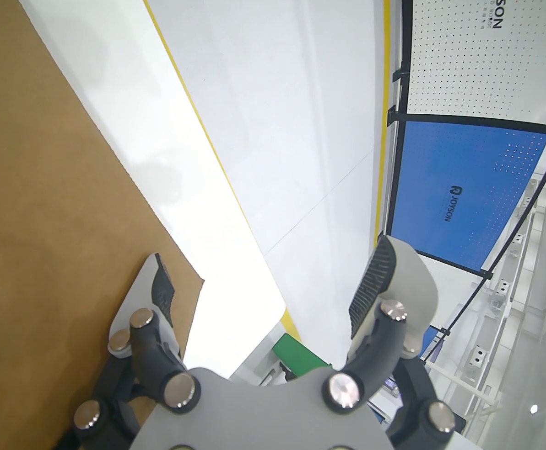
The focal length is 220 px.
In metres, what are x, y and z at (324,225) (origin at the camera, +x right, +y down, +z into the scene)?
(0.377, 0.035, 1.714)

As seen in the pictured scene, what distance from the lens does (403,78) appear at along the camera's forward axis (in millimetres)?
1700

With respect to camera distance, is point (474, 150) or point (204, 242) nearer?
point (204, 242)

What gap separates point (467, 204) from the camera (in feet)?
6.137

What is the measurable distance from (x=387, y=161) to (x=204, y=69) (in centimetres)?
200.4

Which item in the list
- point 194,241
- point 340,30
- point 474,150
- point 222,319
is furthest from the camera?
point 474,150

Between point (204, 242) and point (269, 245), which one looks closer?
point (204, 242)

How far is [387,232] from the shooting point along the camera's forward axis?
268.7cm

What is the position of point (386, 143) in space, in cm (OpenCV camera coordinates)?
(105.9, -75.0, 207.9)

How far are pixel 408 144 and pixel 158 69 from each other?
2277mm

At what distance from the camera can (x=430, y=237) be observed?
2.299 metres

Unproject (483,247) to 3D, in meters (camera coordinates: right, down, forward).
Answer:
(1.932, 0.216, 1.958)

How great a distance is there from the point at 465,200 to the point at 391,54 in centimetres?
135.7

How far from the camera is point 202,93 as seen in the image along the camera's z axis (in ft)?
2.531

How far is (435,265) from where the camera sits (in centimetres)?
243.5

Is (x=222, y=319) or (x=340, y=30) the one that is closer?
(x=222, y=319)

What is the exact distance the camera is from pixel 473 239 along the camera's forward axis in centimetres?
198.3

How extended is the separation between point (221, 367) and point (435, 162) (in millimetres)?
2260

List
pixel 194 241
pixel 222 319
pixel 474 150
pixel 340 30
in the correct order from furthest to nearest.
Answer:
pixel 474 150 > pixel 340 30 > pixel 222 319 > pixel 194 241

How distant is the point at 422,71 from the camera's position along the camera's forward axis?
5.194 feet

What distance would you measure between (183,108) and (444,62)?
81.15 inches

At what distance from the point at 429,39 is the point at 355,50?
2.071ft

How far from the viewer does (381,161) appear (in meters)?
2.115
